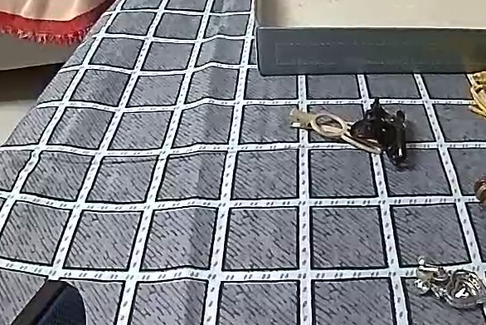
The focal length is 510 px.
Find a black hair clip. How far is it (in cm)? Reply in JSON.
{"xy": [380, 126], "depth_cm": 27.7}
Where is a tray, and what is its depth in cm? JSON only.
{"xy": [338, 2], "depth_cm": 42.2}
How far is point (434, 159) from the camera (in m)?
0.276
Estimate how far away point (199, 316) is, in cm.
20.0
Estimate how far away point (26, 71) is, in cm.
134.1
